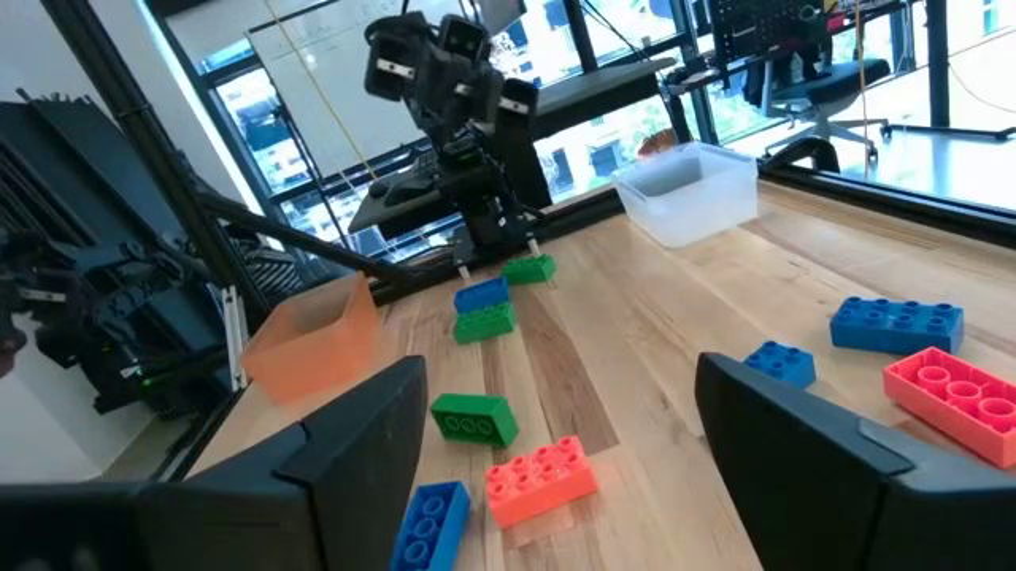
From this photo, how wide is the blue block seen at 883,325? (Unit: centimeters) -> 3.3 cm
How far is the blue block seen at 883,325 from me, looking through this camera? (Unit: centimeters) -> 32.4 cm
Can you measure the blue block seen at 883,325 to the green block seen at 473,417? (Unit: centimeters) -> 28.1 cm
